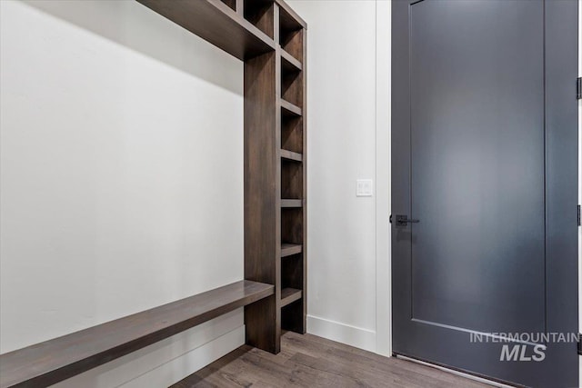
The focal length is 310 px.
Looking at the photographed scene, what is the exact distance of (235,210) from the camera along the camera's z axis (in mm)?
2215

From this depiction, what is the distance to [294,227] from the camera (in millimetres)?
2506

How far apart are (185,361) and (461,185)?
6.40 ft

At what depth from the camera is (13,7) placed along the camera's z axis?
1208mm

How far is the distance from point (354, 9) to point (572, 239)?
197 cm

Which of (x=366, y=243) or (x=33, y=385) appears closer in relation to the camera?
(x=33, y=385)

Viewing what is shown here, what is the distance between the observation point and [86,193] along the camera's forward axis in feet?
4.65

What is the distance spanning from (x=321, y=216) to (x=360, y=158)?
21.3 inches

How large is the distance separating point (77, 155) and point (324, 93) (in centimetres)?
170

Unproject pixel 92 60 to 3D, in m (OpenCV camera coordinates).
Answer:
(-0.92, -0.62, 1.45)

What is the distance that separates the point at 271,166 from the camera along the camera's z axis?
2127mm

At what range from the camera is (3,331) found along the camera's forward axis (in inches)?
45.8

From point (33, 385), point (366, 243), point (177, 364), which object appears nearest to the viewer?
point (33, 385)

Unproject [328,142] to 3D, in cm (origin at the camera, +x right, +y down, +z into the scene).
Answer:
(29, -40, 240)

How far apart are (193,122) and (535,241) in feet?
6.72

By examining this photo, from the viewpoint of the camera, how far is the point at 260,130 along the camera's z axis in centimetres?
218

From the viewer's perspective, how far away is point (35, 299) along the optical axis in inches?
49.3

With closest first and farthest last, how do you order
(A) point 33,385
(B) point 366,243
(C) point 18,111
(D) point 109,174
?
(A) point 33,385 → (C) point 18,111 → (D) point 109,174 → (B) point 366,243

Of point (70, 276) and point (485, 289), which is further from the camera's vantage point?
point (485, 289)

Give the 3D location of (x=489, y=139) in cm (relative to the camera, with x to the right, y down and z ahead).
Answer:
(114, -31, 180)

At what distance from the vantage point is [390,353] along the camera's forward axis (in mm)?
2100

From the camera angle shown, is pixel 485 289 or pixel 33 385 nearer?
pixel 33 385

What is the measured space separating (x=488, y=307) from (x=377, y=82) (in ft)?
5.16
